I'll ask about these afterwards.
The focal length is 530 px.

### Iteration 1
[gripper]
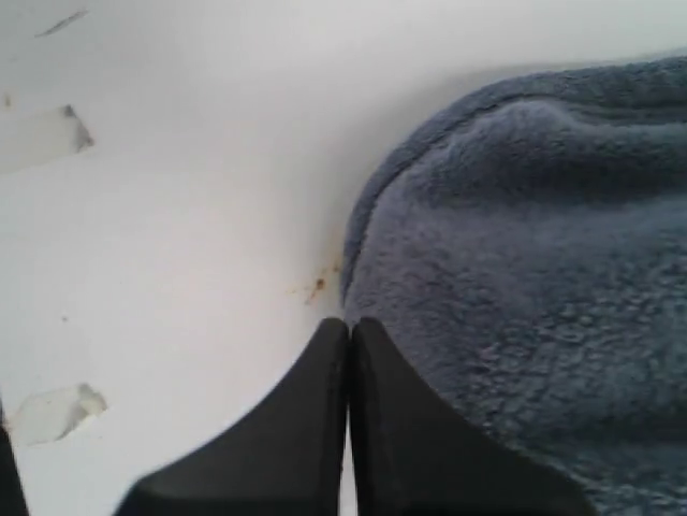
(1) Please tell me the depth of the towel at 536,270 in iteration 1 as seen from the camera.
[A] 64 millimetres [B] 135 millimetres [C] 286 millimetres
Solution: B

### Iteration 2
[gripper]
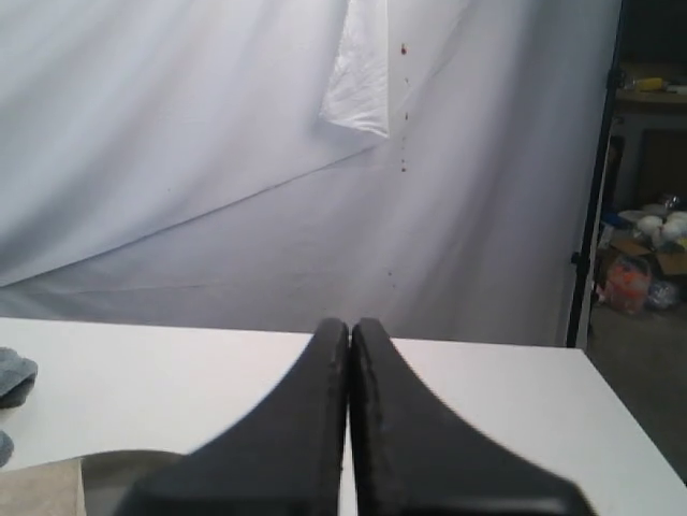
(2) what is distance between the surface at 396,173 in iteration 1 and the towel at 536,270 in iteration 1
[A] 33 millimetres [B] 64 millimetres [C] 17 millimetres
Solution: B
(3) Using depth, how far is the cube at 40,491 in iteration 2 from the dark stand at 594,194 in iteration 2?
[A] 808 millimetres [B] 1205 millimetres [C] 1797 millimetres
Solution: B
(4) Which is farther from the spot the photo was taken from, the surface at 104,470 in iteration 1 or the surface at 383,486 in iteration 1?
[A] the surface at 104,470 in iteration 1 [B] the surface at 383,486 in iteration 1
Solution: A
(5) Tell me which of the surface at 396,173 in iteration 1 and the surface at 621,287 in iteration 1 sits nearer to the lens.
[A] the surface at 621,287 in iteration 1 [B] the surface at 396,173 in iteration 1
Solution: A
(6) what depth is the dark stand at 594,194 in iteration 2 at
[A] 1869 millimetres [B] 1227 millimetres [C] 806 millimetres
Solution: B
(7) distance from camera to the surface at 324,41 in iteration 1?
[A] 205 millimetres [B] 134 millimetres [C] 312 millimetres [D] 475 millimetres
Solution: A
